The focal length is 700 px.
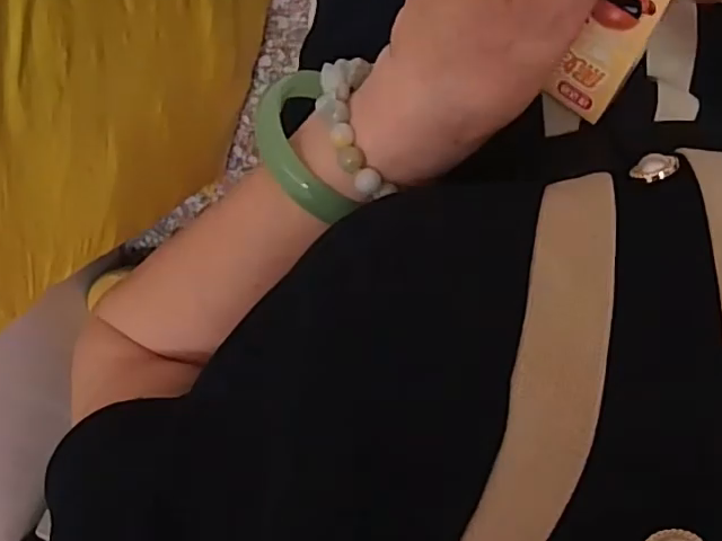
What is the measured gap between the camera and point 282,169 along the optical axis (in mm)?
263

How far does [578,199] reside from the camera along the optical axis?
0.680ft

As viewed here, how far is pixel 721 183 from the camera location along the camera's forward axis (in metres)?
0.20

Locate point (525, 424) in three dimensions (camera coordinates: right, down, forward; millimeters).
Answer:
(42, 42, 178)

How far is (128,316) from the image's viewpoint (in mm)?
331

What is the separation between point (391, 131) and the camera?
0.23 metres

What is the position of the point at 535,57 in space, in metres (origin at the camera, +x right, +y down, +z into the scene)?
(0.053, -0.066, 0.202)

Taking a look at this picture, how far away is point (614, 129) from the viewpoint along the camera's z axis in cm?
26.0

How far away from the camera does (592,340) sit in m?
0.18

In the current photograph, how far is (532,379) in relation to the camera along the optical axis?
0.18 m

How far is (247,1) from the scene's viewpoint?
93.2 cm
